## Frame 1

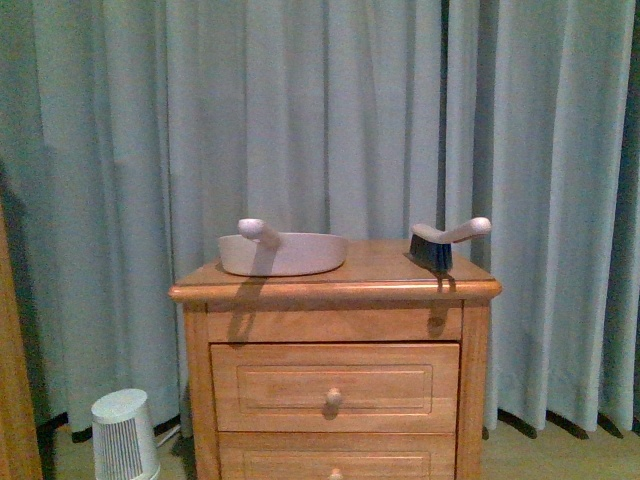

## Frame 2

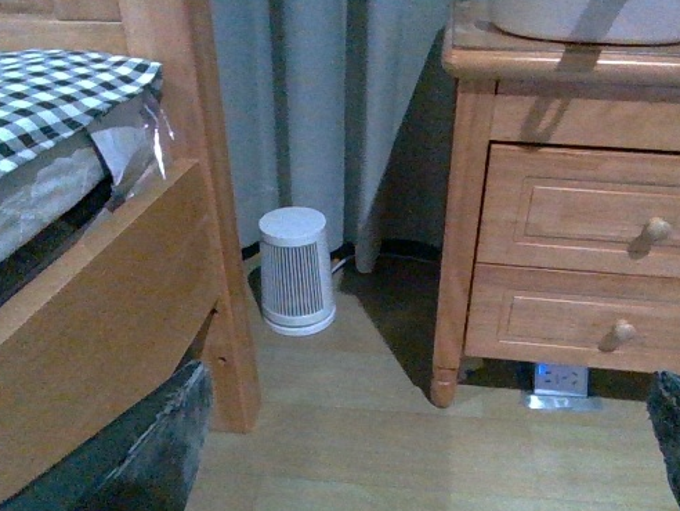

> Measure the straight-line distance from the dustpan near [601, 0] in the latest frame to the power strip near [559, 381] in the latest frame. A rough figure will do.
It comes to 52 cm.
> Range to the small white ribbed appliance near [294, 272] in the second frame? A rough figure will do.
It's 92 cm away.
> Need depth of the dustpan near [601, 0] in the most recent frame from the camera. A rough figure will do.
Depth: 51 cm.
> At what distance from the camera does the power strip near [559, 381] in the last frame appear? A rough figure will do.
About 79 cm from the camera.
